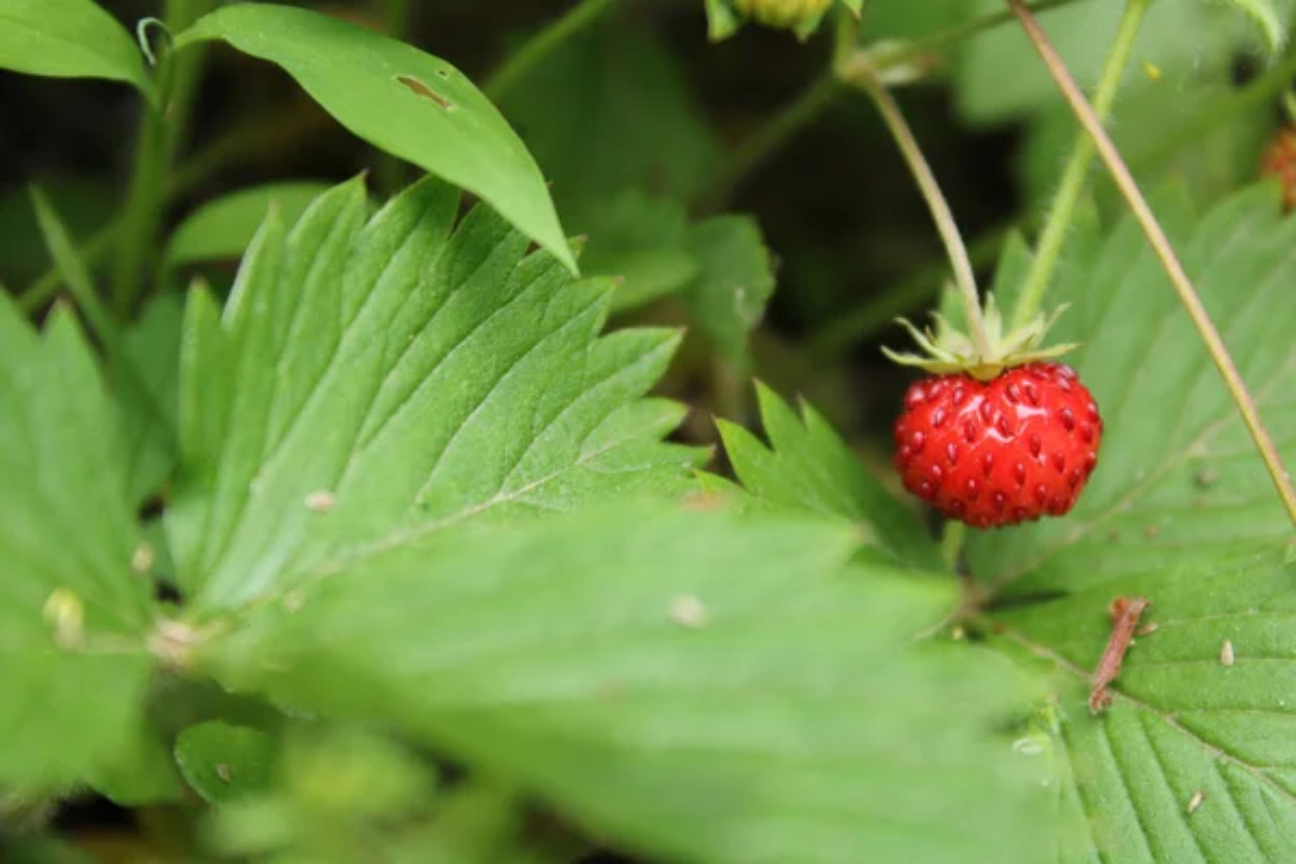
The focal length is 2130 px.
Operator: quick q: the green calyx near x=966, y=353 under 6.1 centimetres from the cam? Write 1 for yes and 0 for no.
Robot: 0
Operator: Camera distance of the brown twig near x=1115, y=649? In centimetres, please.
Robot: 12.9 centimetres
Operator: Depth estimate for the wild strawberry near x=996, y=424, please. In centimetres, please.
Robot: 12.4 centimetres
Operator: camera to the strawberry stem near x=927, y=191 distance pls
In centimetres, please.
Robot: 13.2 centimetres
Operator: What's the as-the-crow-flies distance from the strawberry stem near x=927, y=191 to the surface at x=39, y=115? In centimetres, please.
Robot: 8.4 centimetres
